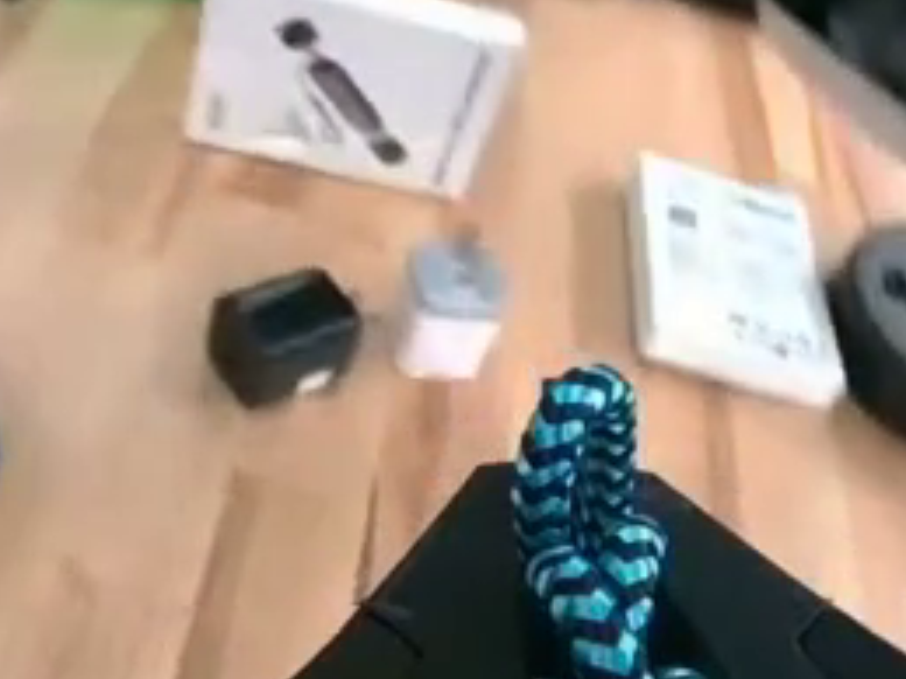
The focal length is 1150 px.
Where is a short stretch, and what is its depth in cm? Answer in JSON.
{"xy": [582, 453], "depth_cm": 9.4}
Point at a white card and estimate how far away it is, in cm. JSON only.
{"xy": [725, 271], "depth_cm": 47.1}
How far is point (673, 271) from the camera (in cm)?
46.0
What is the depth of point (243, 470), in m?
0.356
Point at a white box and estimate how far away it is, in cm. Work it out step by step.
Position in the image: (358, 57)
Edges: (201, 39), (496, 112)
Size in the image = sqrt((496 - 201)^2 + (112 - 39)^2) = 304 px
True size ≈ 11.4 cm
Depth = focal length * true size / size in the image = 1150 * 11.4 / 304 = 43.1 cm
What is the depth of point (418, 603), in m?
0.077
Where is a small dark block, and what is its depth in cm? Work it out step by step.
Position in the image: (281, 334)
Edges: (211, 362), (357, 313)
Size in the image = sqrt((357 - 211)^2 + (362 - 313)^2) = 154 px
True size ≈ 5.0 cm
Depth = focal length * true size / size in the image = 1150 * 5.0 / 154 = 37.3 cm
